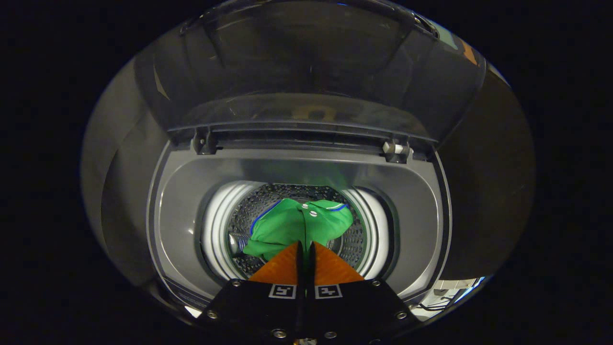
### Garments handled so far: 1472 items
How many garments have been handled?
1472 items

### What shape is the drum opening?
The drum opening is round.

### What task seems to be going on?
The gripper seems to be loading or unloading a green cloth item at a washing machine.

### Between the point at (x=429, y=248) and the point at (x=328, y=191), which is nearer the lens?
Between the point at (x=328, y=191) and the point at (x=429, y=248), the one more in the foreground is the point at (x=429, y=248).

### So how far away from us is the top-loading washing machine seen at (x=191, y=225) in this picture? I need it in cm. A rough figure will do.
The distance from the camera to the top-loading washing machine seen at (x=191, y=225) is 16 cm.

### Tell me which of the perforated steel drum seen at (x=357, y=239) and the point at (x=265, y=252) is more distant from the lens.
Seen from the camera, of the perforated steel drum seen at (x=357, y=239) and the point at (x=265, y=252) the further one is the perforated steel drum seen at (x=357, y=239).

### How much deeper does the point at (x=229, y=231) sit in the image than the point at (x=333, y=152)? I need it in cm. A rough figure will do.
The difference in camera distance, the point at (x=229, y=231) minus the point at (x=333, y=152), is 3 cm.

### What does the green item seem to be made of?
It seems to be made of fabric.

